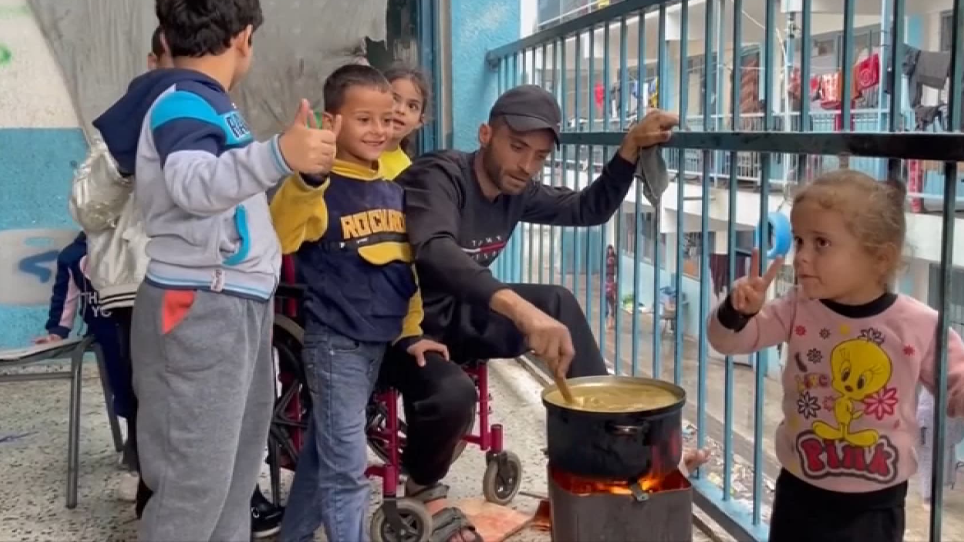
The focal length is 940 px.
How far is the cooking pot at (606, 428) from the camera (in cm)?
172.1
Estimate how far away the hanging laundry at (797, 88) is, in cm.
755.1
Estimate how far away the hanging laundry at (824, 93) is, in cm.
812.5
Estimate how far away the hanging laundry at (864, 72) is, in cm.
560.2
